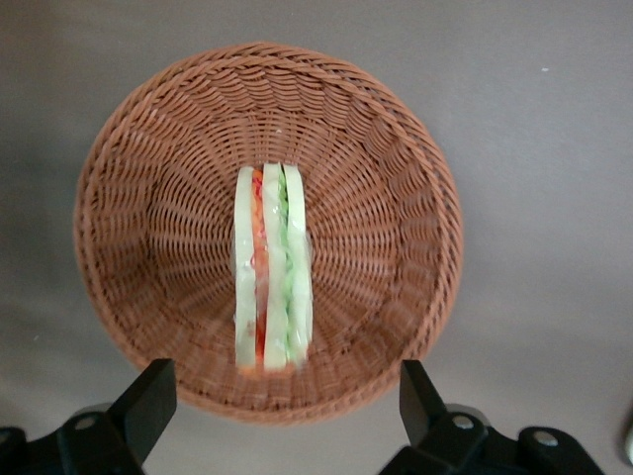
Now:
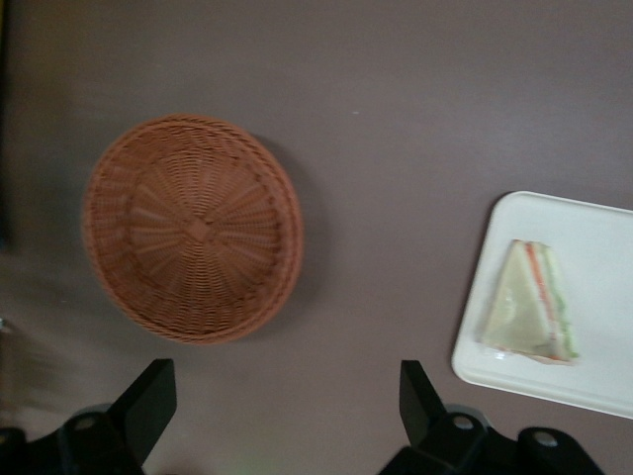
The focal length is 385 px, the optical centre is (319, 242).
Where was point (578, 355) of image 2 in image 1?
out of view
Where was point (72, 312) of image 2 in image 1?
[47, 354]
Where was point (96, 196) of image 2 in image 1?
[100, 180]
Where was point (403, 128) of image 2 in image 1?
[617, 100]
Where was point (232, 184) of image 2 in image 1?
[331, 173]
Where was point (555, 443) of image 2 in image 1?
on the gripper
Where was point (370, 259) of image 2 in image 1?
[528, 300]
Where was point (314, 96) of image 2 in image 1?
[479, 37]
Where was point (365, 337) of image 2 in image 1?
[502, 409]
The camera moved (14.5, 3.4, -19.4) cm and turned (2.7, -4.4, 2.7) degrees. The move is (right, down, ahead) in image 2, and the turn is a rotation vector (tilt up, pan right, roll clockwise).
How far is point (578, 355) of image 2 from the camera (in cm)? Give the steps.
Match in image 1: out of view, so can't triangulate
Estimated depth ≈ 50.1 cm
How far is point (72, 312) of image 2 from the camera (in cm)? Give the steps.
Match in image 1: (47, 354)
Lens distortion: small
Without the rotation = (47, 354) rotated by (-2.7, 4.4, -2.7) degrees = (91, 380)
Parallax in y = 380 - 312 = 68 px
Pixels from centre = 380 - 242 = 138 px
Depth = (focal length * move down - pixels from centre * move ahead) / parallax = (385 * 3.4 - 138 * (-19.4)) / 68 = (1309 - (-2677.2)) / 68 = 3986.2 / 68 = 58.6 cm
